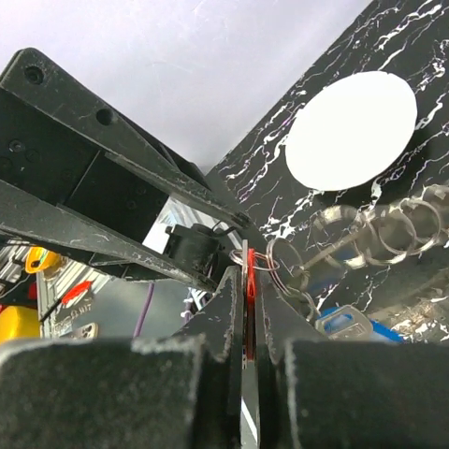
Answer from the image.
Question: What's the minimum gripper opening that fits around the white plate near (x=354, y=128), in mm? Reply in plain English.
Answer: In reality, the white plate near (x=354, y=128) is 206 mm wide.

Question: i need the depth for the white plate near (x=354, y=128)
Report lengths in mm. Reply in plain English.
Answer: The white plate near (x=354, y=128) is at a depth of 575 mm.

